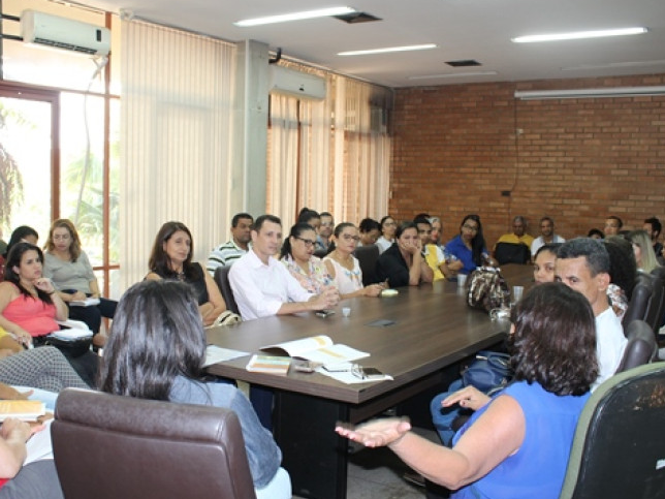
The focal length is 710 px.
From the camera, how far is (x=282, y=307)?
4352 mm

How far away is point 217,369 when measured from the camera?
9.61ft

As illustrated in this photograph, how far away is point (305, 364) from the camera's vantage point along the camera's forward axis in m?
2.98

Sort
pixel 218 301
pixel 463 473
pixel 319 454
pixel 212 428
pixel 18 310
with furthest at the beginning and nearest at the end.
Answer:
pixel 218 301 > pixel 18 310 > pixel 319 454 > pixel 463 473 > pixel 212 428

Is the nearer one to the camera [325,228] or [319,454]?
[319,454]

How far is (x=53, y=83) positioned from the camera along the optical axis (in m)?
6.51

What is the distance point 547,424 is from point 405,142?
10.0 meters

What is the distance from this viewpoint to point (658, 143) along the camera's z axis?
989 centimetres

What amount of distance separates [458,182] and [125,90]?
590 centimetres

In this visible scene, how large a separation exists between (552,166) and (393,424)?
9671 mm

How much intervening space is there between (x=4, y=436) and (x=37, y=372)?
1189 millimetres

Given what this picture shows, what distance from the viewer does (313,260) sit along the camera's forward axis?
207 inches

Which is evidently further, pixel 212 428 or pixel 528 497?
pixel 528 497

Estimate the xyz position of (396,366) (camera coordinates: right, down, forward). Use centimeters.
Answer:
(27, 50, 308)

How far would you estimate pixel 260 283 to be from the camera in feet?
15.0

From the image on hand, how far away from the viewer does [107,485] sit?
1.50m

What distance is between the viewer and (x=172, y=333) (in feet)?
5.73

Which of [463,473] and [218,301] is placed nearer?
[463,473]

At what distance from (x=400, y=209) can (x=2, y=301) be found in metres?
8.25

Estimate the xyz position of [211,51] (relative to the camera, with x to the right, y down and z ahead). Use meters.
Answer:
(-1.34, -2.19, 7.85)

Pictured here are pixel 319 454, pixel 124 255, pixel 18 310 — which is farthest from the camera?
pixel 124 255

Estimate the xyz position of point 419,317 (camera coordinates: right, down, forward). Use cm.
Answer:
(52, 41, 433)

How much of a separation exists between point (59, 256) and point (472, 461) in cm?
471
